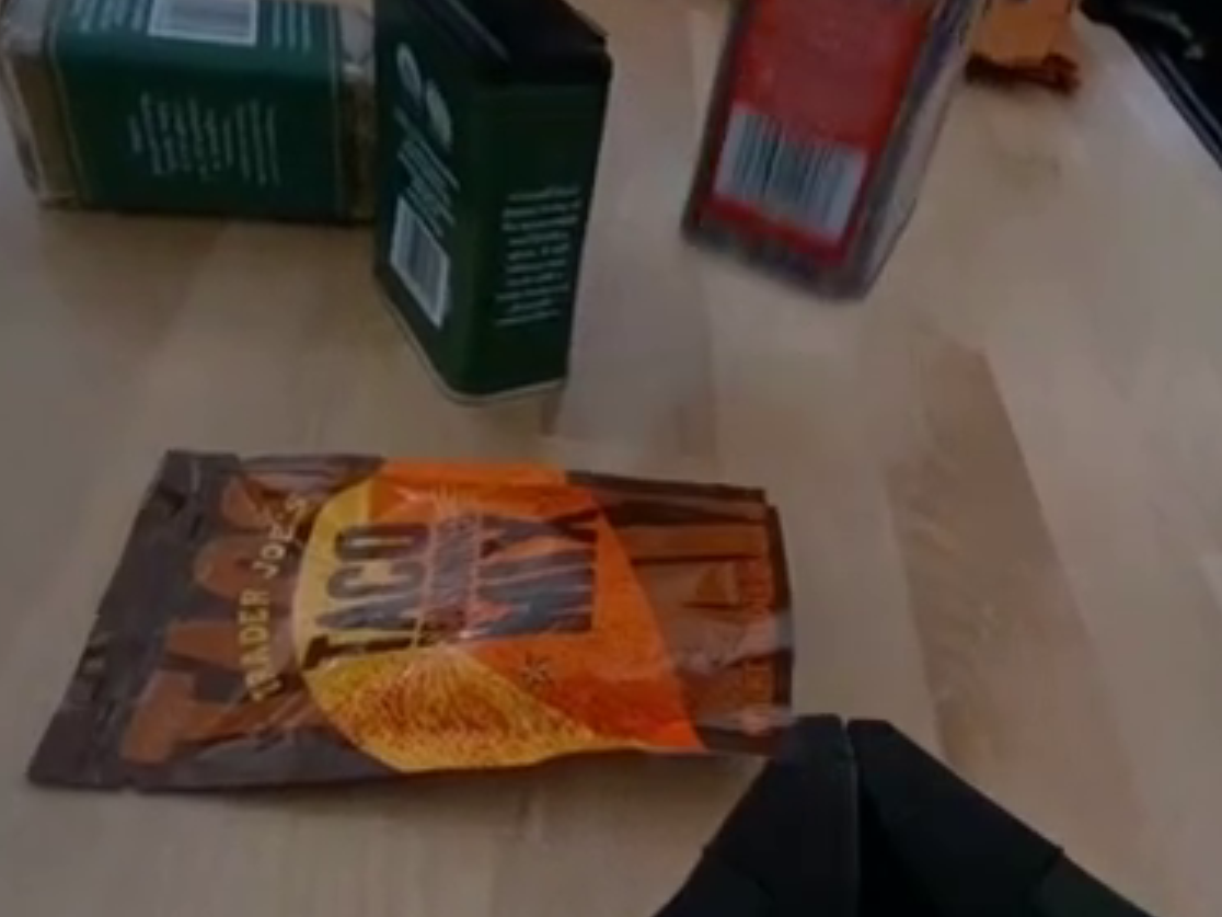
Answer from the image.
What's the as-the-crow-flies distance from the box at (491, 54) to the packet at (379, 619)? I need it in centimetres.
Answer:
11 centimetres
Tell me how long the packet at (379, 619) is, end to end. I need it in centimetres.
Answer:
Best guess, 12 centimetres.
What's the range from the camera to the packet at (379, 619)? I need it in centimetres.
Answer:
Around 19 centimetres.
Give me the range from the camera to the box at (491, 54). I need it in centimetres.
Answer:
Estimated at 20 centimetres.
